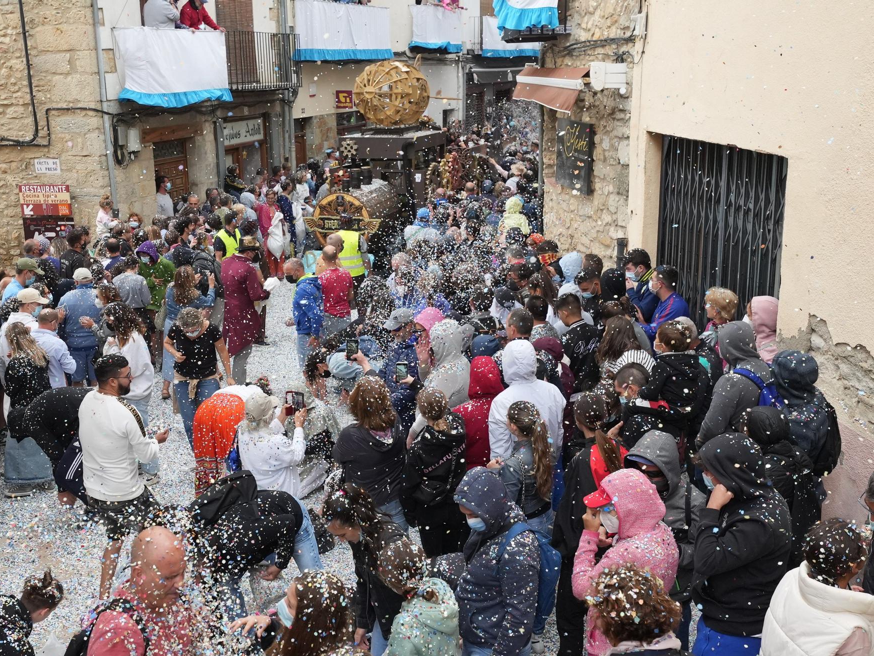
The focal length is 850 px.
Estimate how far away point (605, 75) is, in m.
7.703
